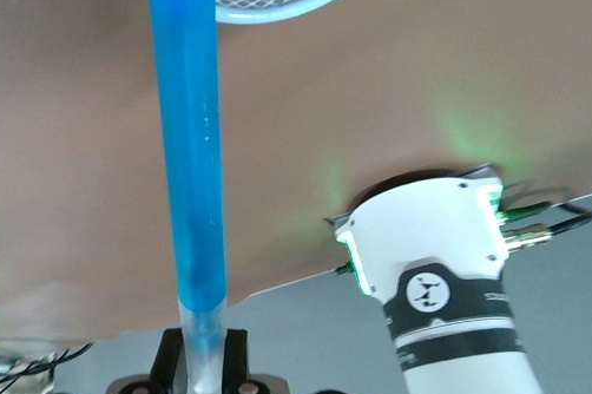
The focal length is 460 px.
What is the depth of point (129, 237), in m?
0.532
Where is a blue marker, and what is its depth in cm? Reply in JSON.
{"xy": [188, 138], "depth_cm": 10.5}
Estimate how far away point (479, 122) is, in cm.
40.0
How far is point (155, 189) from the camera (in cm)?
44.0
